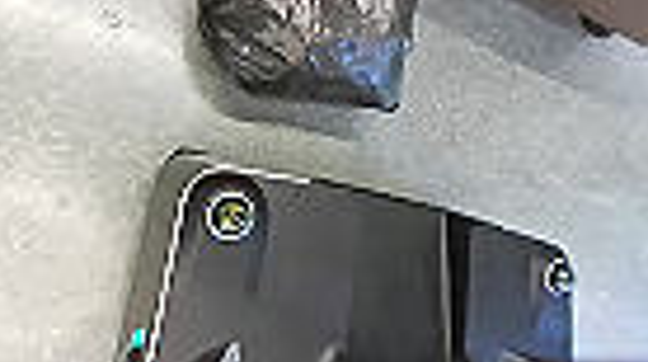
depth of the floor near (21, 166) (meters):
0.647
greater camera distance (the trash bag near (312, 39), the spot at pixel (645, 303)):
spot at pixel (645, 303)
the spot at pixel (640, 133) camera range (meters):
1.368
lens-to-spot at pixel (312, 237) distance (meters):
0.524
viewer distance to the spot at pixel (612, 86) (meters):
1.302
the spot at pixel (457, 138)–the trash bag near (312, 39) distance (meters):
0.536
the spot at pixel (462, 30)-the spot at pixel (232, 16) closer to camera:
spot at pixel (232, 16)
spatial distance the spot at pixel (232, 16) to the floor near (21, 166) (meters):
0.413
